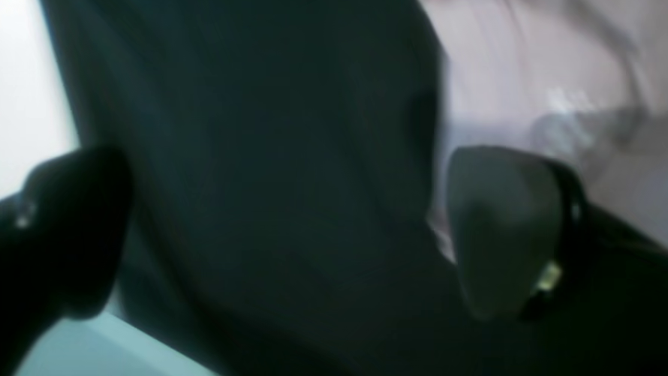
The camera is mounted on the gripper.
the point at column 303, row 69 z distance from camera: 259 mm.
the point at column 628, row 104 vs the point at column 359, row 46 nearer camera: The point at column 628, row 104.
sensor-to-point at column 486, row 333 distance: 274 mm.
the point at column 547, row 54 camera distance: 202 mm.
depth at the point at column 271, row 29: 258 mm.
